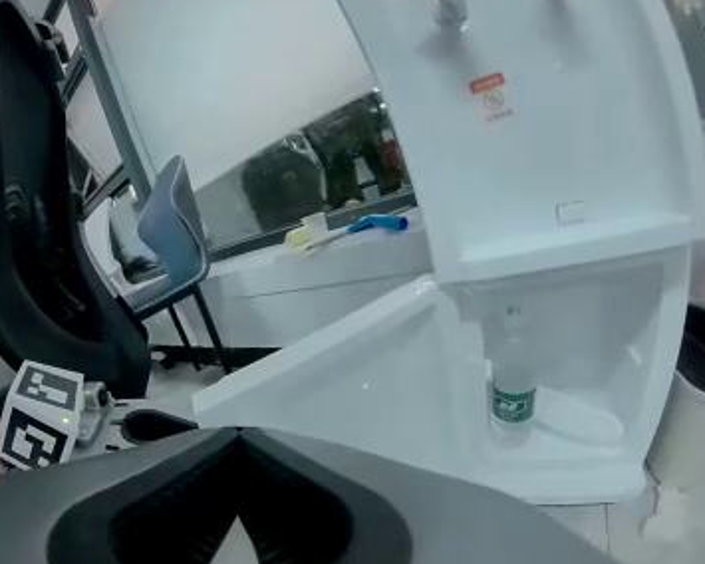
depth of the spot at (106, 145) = 138.7 centimetres
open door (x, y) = (350, 366)
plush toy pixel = not in the image
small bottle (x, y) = (513, 394)
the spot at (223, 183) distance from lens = 126.6 centimetres
